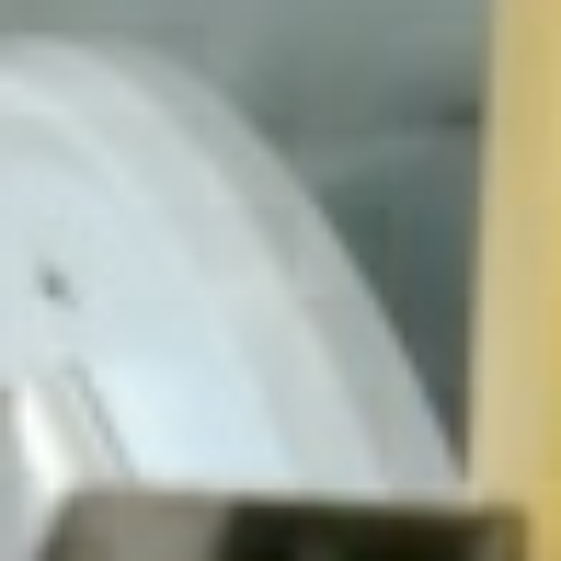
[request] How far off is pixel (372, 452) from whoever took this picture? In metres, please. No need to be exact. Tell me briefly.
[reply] The distance from the camera to pixel (372, 452) is 0.19 m.
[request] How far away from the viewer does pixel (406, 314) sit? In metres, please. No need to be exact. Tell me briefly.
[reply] In this image, the depth of pixel (406, 314) is roughly 0.30 m.
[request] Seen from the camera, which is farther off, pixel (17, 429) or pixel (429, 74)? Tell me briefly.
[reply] Of pixel (17, 429) and pixel (429, 74), the one with the larger depth is pixel (429, 74).
